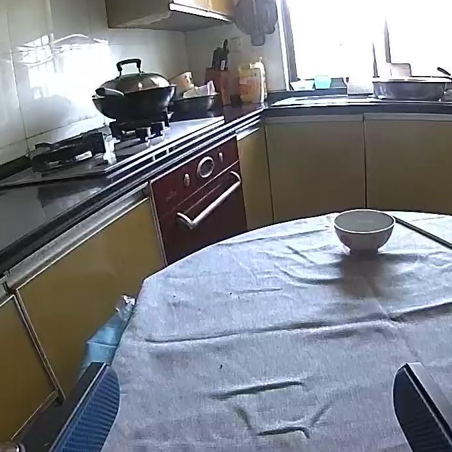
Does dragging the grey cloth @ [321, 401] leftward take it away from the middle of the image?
no
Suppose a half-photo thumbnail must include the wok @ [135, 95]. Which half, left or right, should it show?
left
